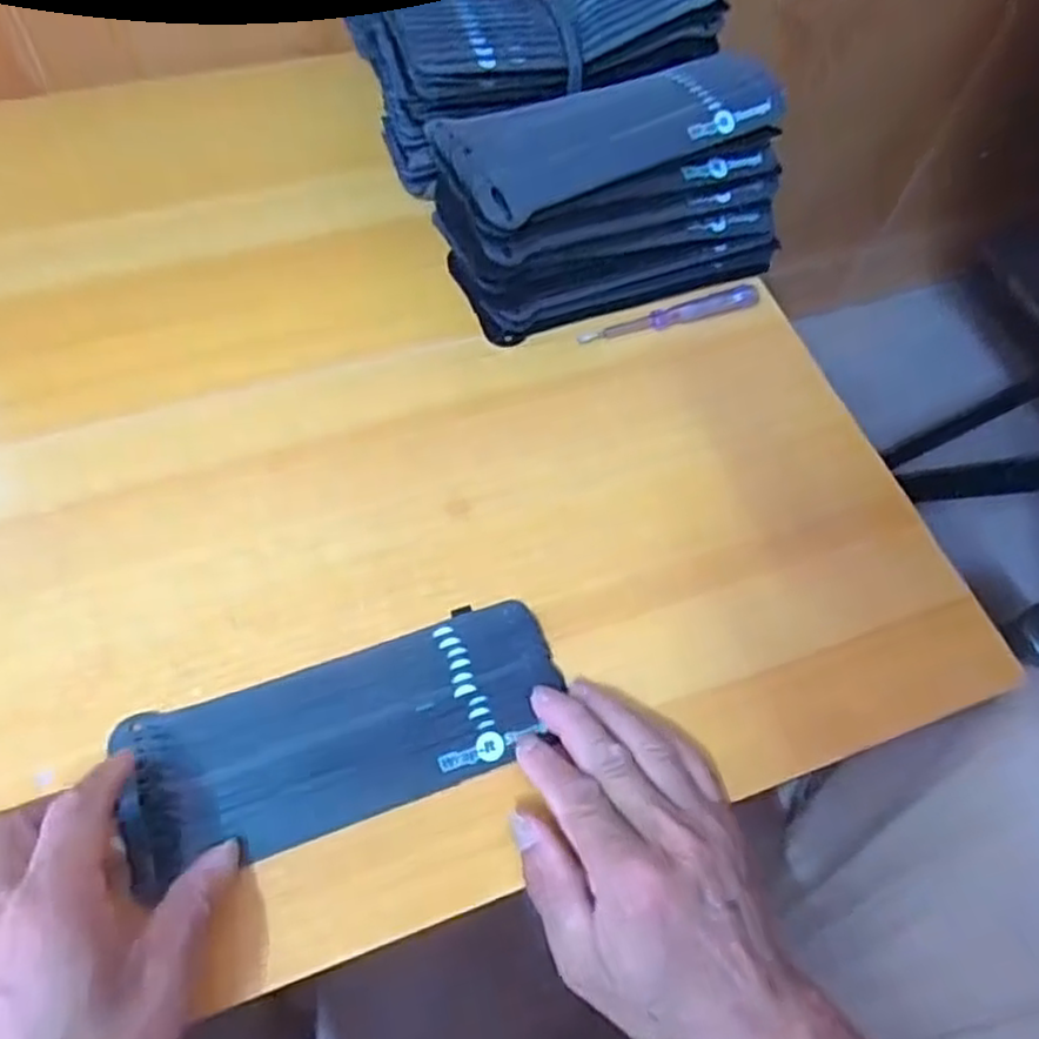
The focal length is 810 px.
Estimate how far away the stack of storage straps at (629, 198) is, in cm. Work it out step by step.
Opposite edges: (432, 217), (781, 134)
True span ≈ 21.5 cm
Span in pixels = √((781 - 432)² + (217 - 134)²) = 359 px
Depth = focal length × true span / span in pixels = 810 × 21.5 / 359 = 48.5 cm
